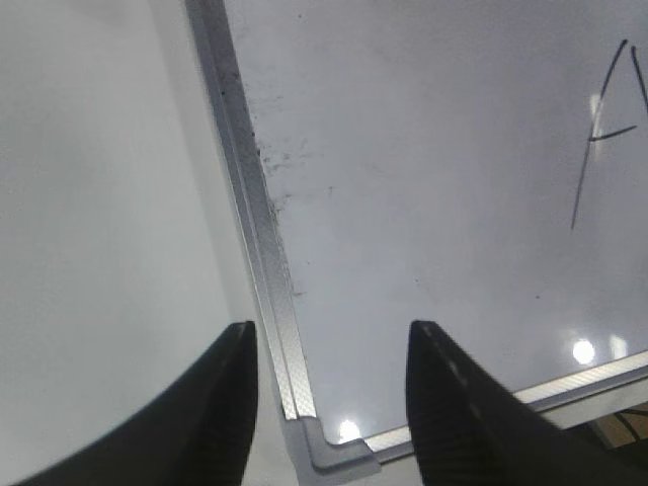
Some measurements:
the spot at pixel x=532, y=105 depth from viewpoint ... 27.5 centimeters
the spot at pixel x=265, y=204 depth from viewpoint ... 25.3 centimeters
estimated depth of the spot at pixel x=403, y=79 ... 25.6 centimeters
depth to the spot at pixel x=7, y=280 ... 23.7 centimeters
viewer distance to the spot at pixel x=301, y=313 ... 26.8 centimeters
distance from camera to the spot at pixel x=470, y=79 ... 26.4 centimeters
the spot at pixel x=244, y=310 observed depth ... 26.5 centimeters
